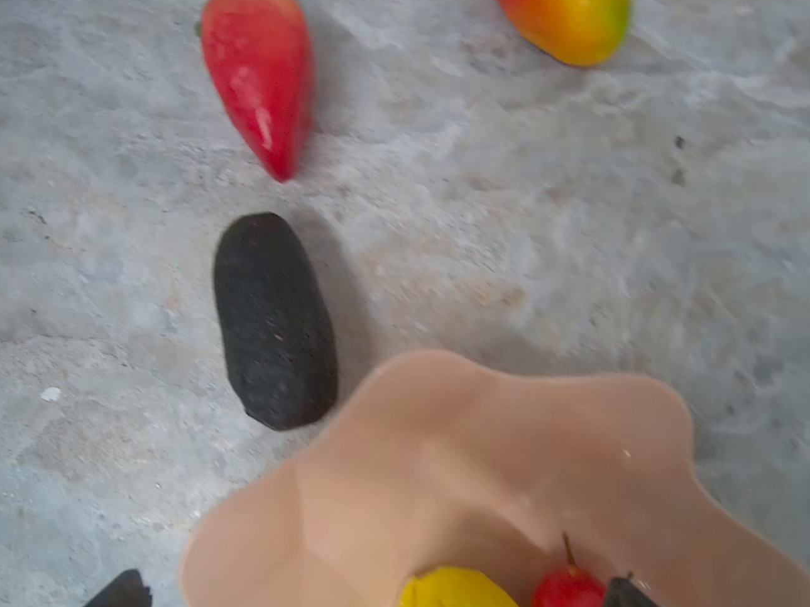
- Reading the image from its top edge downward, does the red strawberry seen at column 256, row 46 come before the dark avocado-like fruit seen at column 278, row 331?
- Yes.
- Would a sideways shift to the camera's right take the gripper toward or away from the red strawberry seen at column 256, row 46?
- Away from.
